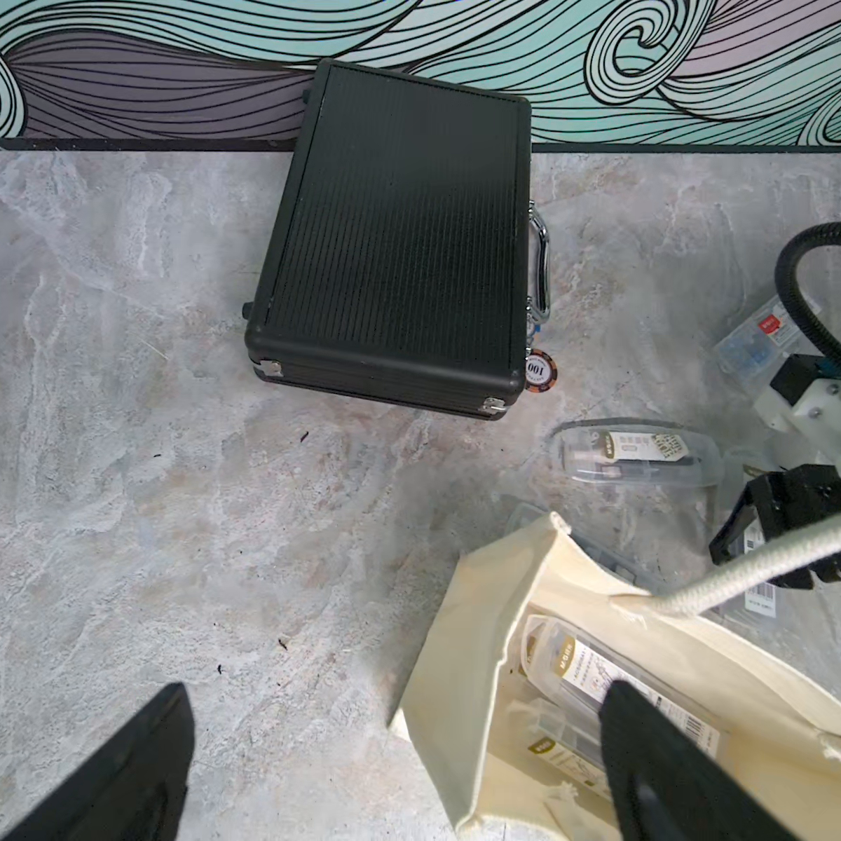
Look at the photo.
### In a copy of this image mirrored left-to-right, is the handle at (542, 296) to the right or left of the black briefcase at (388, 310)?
left

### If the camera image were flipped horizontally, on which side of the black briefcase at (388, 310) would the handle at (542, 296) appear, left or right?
left

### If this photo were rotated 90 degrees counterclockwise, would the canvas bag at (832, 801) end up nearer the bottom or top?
top

